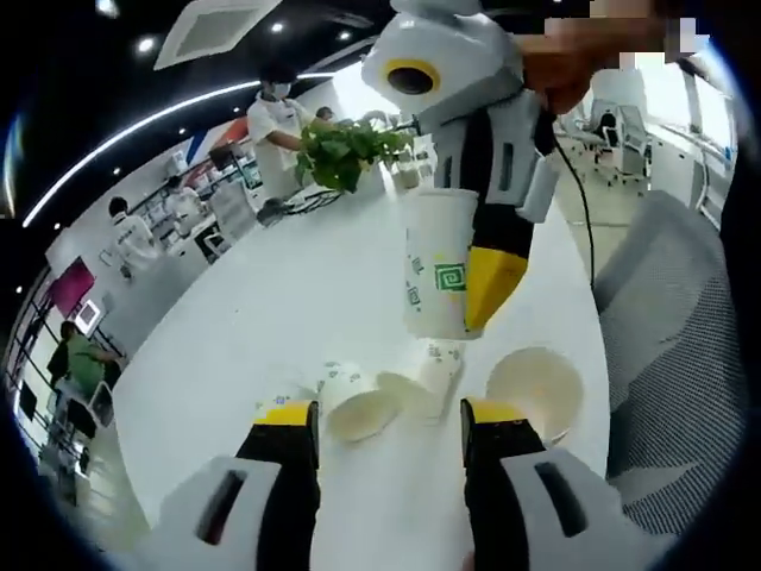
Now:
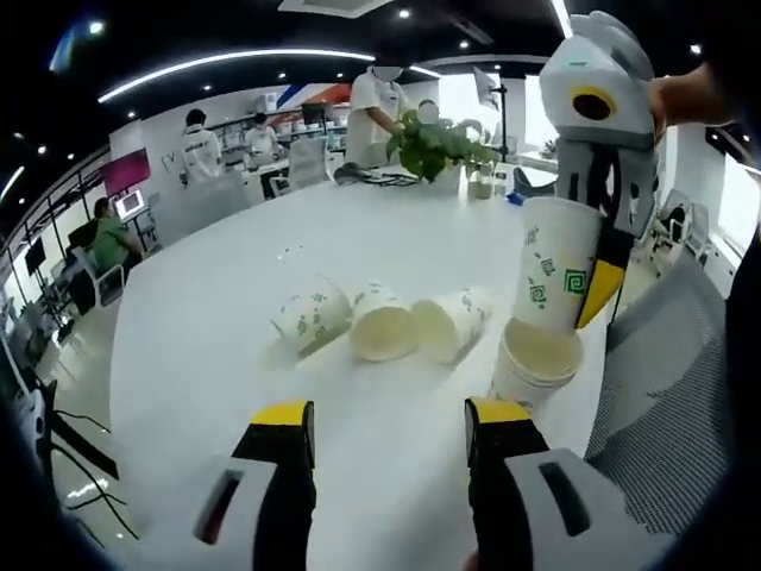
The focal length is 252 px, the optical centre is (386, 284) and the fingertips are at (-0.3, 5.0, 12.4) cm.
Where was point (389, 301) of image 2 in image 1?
[353, 382]
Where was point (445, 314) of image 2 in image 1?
[413, 379]
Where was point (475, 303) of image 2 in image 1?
[443, 348]
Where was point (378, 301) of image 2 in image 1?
[341, 386]
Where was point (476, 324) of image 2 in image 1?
[452, 367]
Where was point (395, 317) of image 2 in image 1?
[363, 398]
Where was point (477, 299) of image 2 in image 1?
[445, 342]
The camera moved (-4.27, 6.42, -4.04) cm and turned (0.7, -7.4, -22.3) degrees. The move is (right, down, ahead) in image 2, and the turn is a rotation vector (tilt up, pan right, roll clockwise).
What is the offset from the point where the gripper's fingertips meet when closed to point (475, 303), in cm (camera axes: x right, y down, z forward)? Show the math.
Same point in image 1: (443, 348)
Lens distortion: small
Without the rotation = (443, 348) rotated by (-0.7, 7.4, 22.3) degrees = (447, 377)
Parallax in y = 377 − 303 = 74 px
Pixels from centre = 377 − 284 = 93 px
Depth = (focal length × move down − pixels from centre × move ahead) / parallax = (252 × 6.42 − 93 × (-4.04)) / 74 = (1617.84 − (-375.72)) / 74 = 1993.56 / 74 = 26.9 cm
Right of the camera ≈ 9.9 cm
Down from the camera ≈ 2.1 cm
Offset = (right, down, depth) − fingertips = (9.9, 2.1, 26.9) − (-0.3, 5.0, 12.4) = (10.2, -2.9, 14.5) cm
Is that point where the fingertips would close? no
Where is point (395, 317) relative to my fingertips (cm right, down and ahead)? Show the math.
Same point in image 1: (363, 398)
Lens distortion: too large to triangulate
Estimated depth ≈ 25.9 cm
Right of the camera = (x − centre x) × depth / focal length = (395 − 386) × 25.9 / 252 = 0.9 cm
Down from the camera = (y − centre y) × depth / focal length = (317 − 284) × 25.9 / 252 = 3.4 cm
Offset = (right, down, depth) − fingertips = (0.9, 3.4, 25.9) − (-0.3, 5.0, 12.4) = (1.2, -1.6, 13.5) cm
Is that point where the fingertips would close? no
